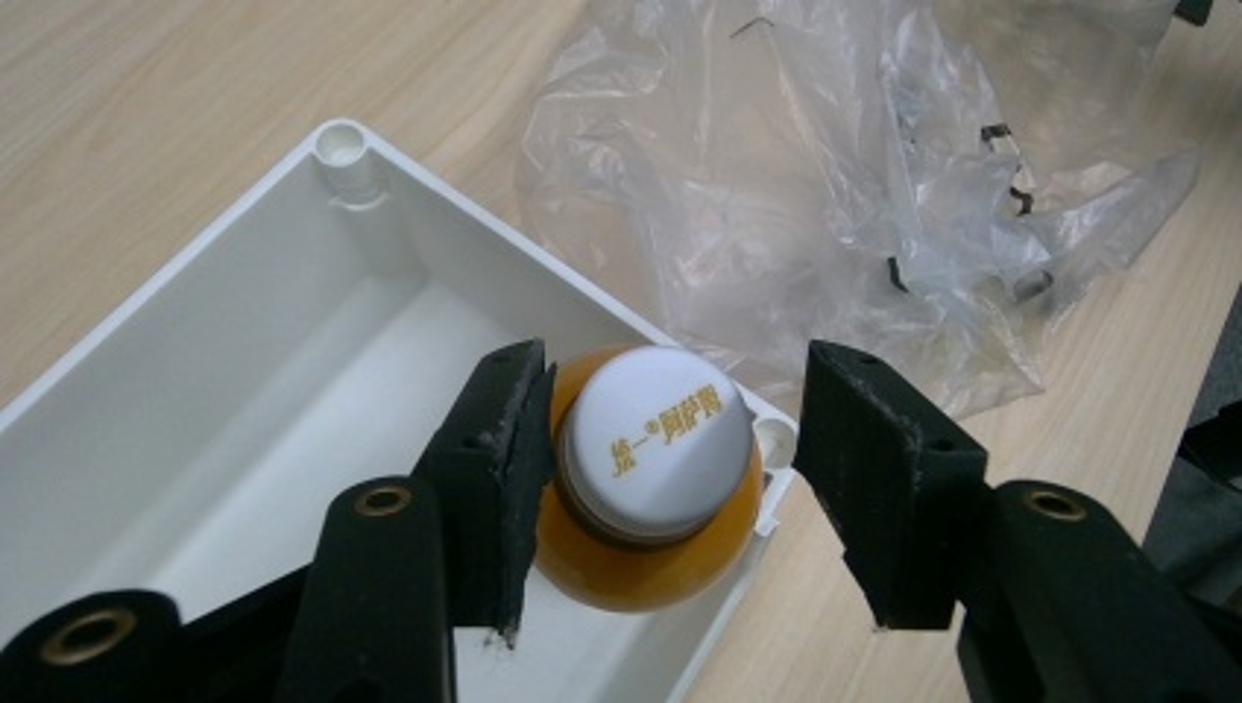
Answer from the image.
Looking at the picture, what's the actual width of the white cap? Answer: 2.8 centimetres.
Which of these is closer to the viewer: the white plastic tray or the white cap? Answer: The white cap.
